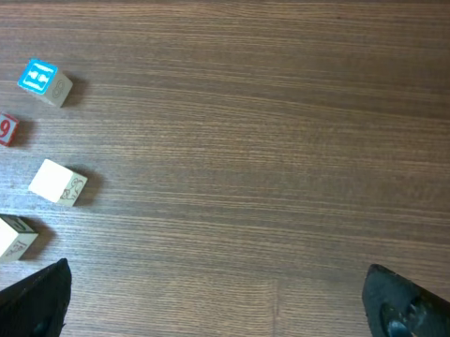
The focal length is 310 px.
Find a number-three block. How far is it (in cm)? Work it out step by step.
Position in the image: (44, 80)
Opposite edges: (37, 97), (54, 66)
Apparent span = √((54 - 37)² + (97 - 66)²) = 35 px
Physical span ≈ 3.3 cm
Distance from the camera = focal length · physical span / apparent span = 310 · 3.3 / 35 = 29.2 cm
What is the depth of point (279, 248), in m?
0.270
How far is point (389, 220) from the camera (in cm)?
27.3
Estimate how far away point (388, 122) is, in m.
0.296
